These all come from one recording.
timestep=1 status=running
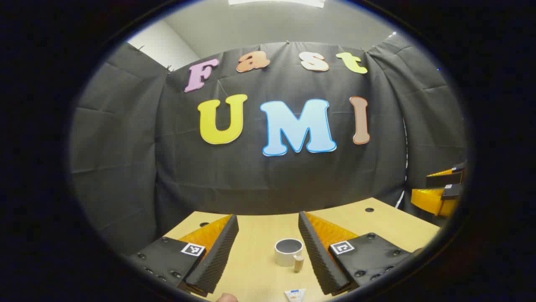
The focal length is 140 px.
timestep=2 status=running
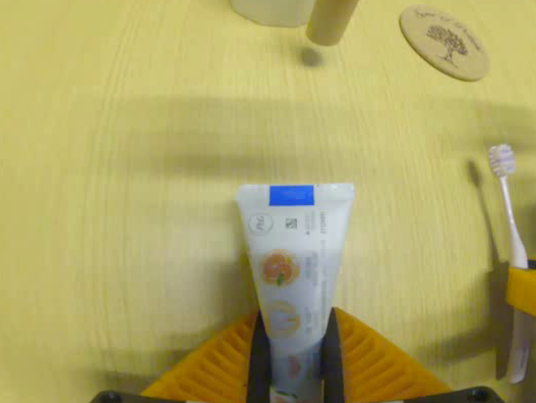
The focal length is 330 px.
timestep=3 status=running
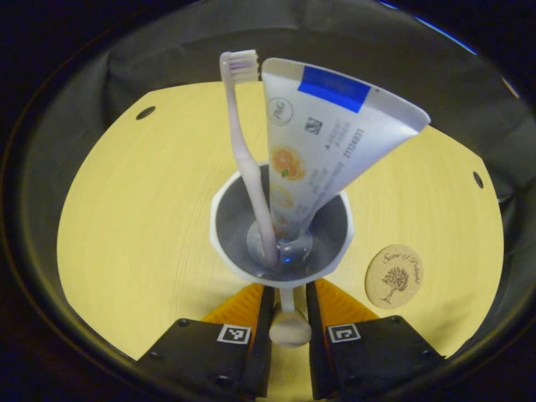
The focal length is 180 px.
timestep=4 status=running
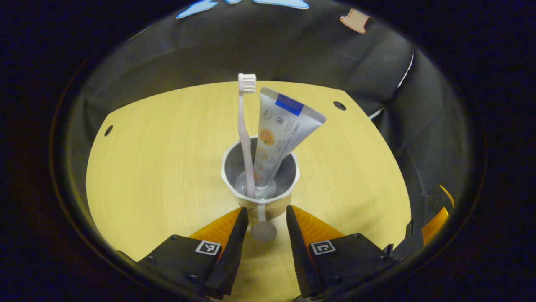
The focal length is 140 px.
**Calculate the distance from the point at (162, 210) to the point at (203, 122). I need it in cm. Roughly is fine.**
25 centimetres

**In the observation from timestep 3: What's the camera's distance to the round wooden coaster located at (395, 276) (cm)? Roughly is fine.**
17 centimetres

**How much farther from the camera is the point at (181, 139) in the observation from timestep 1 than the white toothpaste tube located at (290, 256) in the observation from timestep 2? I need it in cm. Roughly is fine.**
47 centimetres

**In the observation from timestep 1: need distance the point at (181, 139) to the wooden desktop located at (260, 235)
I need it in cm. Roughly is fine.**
62 centimetres

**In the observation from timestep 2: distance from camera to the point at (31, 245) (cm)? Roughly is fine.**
14 centimetres

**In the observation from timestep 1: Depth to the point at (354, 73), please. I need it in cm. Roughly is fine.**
50 centimetres

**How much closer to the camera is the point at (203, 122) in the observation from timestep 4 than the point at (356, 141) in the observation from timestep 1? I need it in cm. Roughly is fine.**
23 centimetres

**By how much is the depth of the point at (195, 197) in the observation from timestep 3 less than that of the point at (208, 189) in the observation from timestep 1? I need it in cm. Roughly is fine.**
36 centimetres

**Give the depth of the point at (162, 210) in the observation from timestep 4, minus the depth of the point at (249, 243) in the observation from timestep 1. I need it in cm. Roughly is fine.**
-18 centimetres

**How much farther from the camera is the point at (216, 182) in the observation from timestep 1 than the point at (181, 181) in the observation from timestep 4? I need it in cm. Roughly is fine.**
36 centimetres

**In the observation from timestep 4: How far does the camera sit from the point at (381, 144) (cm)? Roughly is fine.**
37 centimetres

